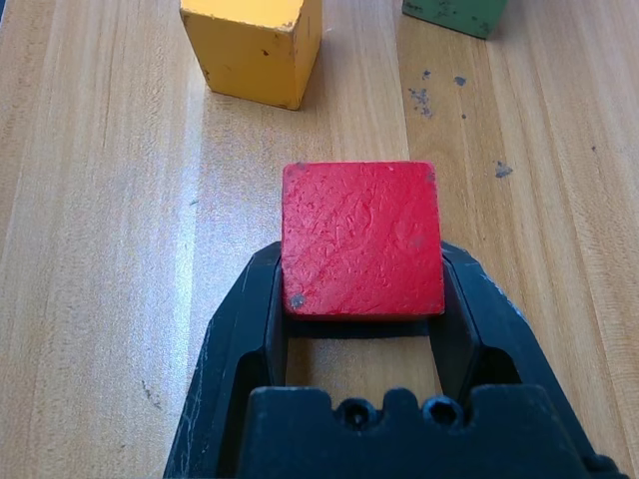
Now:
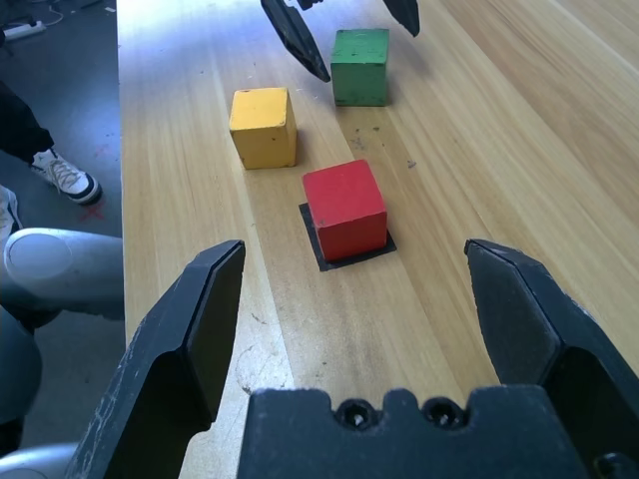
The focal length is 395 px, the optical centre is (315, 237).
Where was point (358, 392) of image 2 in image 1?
out of view
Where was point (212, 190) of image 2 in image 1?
[143, 113]
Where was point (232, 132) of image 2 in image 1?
[184, 15]
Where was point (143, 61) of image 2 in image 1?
out of view
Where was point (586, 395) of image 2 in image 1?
on the gripper
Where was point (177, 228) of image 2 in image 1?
[63, 169]
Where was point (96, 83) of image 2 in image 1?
out of view
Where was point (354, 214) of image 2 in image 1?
[376, 286]
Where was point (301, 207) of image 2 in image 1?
hidden
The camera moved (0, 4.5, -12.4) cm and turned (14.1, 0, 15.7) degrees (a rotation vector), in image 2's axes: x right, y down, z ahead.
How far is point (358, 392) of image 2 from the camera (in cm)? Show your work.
Same point in image 1: out of view, so can't triangulate
Estimated depth ≈ 20.5 cm
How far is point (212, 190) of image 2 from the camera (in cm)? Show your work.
Same point in image 1: (143, 113)
Lens distortion: small
Corrected for the turn = (143, 113) rotated by (-14.1, 0, -15.7) degrees = (135, 262)
Parallax in x = 135 - 212 = -77 px
Pixels from centre = 135 - 315 = -180 px
Depth = (focal length · move right - pixels from centre · move ahead) / parallax = (395 · 0 - (-180) · (-12.4)) / (-77) = (0 - 2232) / (-77) = -2232 / (-77) = 29.0 cm
